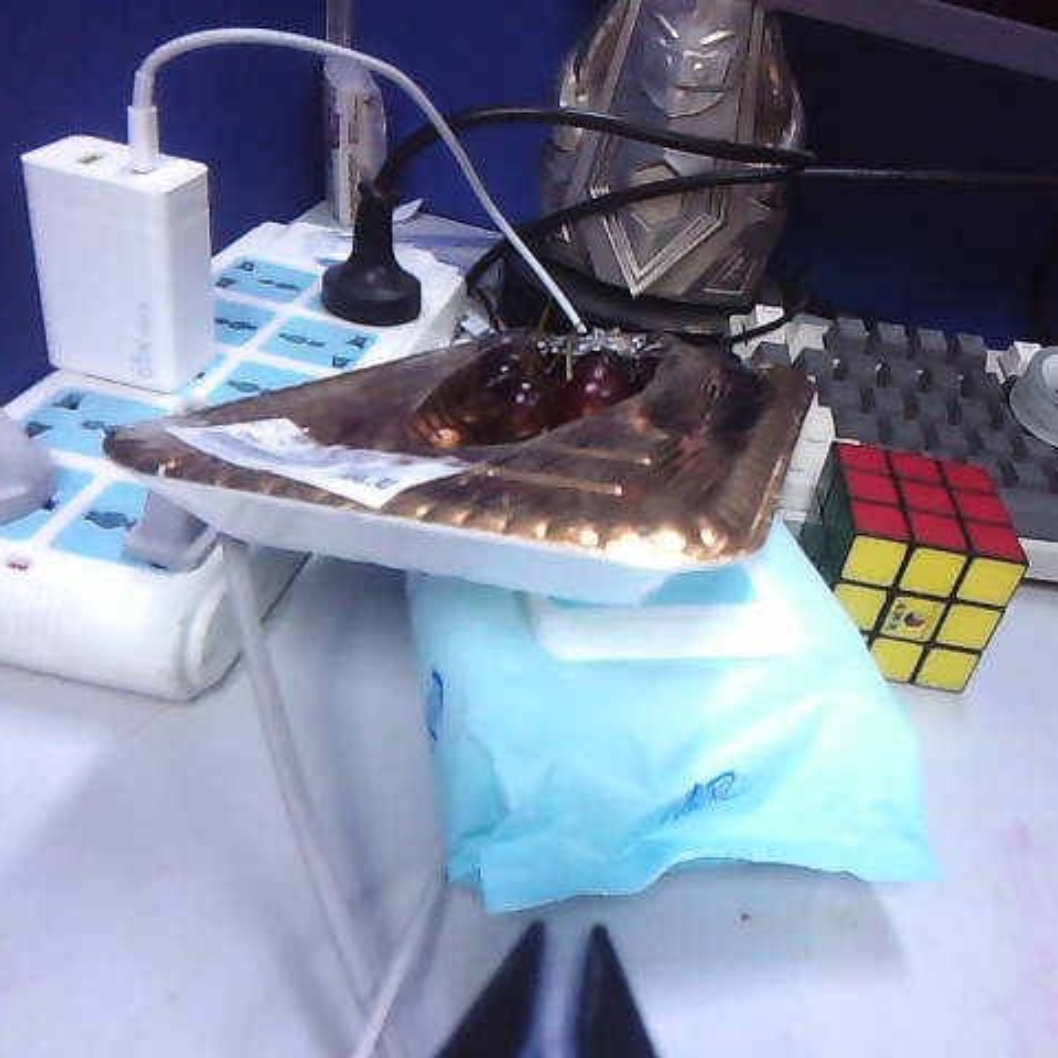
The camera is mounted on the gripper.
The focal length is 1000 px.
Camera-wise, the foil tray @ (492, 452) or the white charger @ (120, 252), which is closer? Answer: the foil tray
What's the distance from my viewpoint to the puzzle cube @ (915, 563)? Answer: roughly 31.1 centimeters
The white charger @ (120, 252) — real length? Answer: roughly 7.4 centimeters
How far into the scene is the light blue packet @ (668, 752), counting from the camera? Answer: roughly 22.9 centimeters
